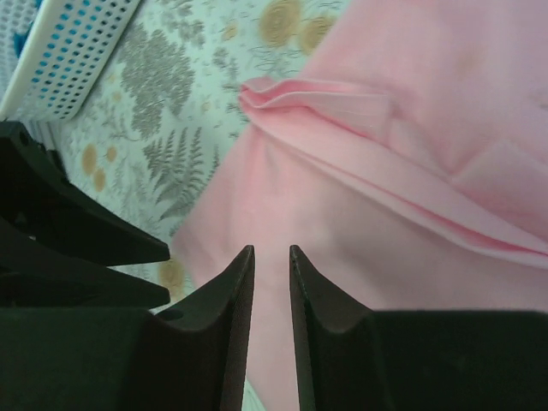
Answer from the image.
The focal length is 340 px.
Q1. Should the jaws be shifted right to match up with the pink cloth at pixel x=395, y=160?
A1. Yep.

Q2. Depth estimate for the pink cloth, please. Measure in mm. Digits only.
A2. 192

